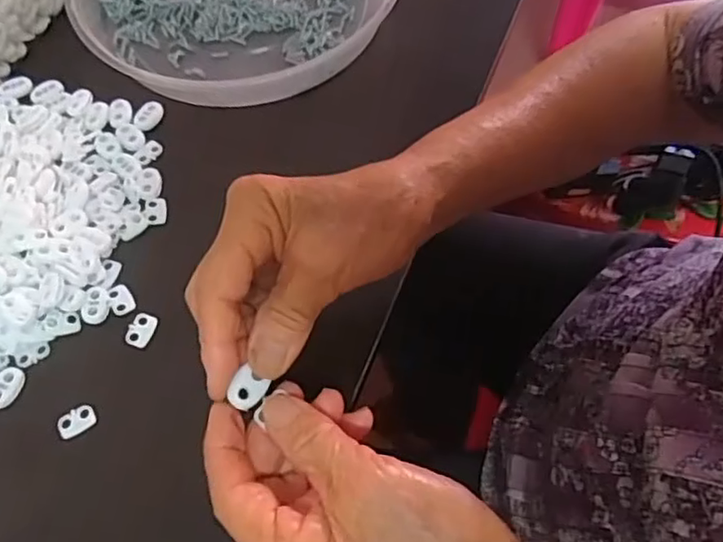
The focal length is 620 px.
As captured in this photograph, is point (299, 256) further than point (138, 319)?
No

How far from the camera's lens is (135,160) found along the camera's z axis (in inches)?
15.67

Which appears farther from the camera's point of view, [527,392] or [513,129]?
[527,392]

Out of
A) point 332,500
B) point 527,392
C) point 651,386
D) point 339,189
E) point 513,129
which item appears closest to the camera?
point 332,500

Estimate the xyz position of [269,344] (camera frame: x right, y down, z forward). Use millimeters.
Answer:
(-39, 31, 265)

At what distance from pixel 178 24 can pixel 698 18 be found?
1.110 ft

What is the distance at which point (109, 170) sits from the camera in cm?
39.3

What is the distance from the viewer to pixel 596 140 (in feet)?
1.108

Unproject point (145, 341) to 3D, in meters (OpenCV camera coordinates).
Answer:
(-0.120, 0.039, 0.344)

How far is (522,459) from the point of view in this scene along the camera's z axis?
0.425m

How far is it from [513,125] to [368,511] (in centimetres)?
18.8

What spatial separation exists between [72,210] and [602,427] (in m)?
0.329

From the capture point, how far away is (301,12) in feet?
1.493

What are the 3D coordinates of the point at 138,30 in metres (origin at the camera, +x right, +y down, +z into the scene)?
(-0.163, -0.176, 0.454)

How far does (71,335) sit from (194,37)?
23.3 cm

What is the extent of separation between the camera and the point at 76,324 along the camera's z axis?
348 mm

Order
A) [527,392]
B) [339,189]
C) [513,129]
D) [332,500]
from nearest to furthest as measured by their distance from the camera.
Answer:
[332,500]
[339,189]
[513,129]
[527,392]

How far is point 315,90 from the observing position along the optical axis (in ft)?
1.381

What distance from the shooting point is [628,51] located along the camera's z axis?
0.329 m

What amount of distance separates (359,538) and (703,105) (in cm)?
27.1

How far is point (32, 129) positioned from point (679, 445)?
0.416 meters

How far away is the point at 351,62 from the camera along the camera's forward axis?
0.420 meters
